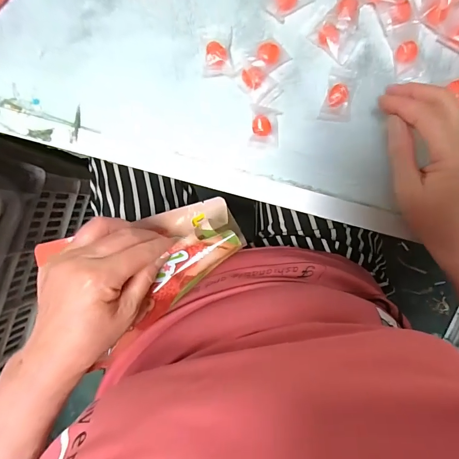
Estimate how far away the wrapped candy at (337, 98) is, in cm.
34.9
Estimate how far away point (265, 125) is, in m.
0.342
